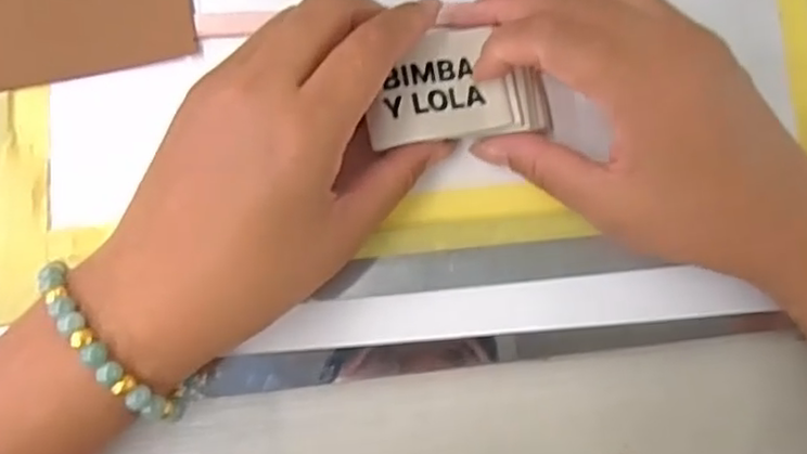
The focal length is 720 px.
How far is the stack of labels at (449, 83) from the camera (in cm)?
28.5
